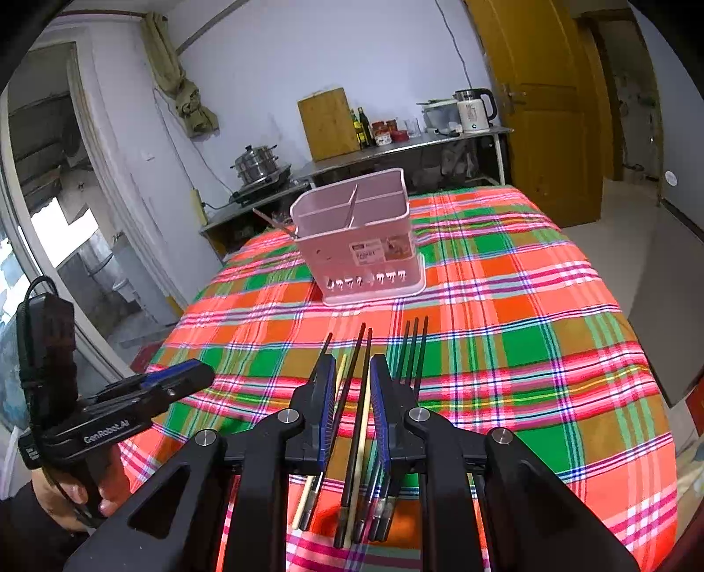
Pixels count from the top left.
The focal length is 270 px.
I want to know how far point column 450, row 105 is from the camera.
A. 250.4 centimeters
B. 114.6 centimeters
B
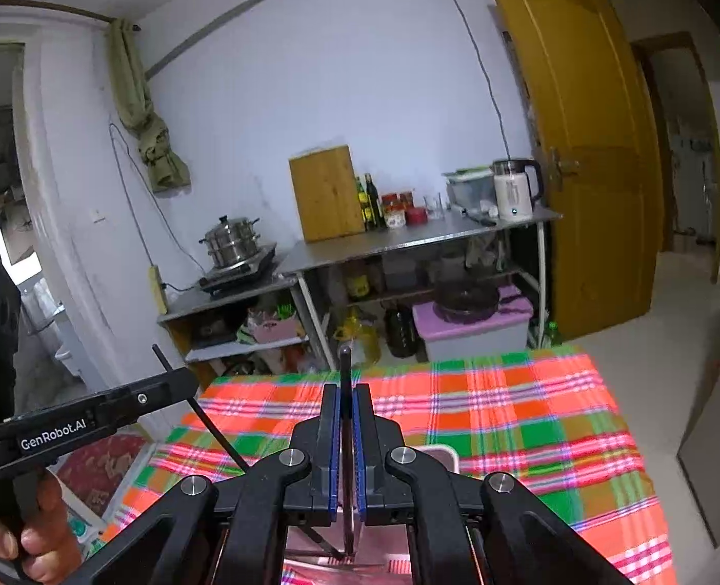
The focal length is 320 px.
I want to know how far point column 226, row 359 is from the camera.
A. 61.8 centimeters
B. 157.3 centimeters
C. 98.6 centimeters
B
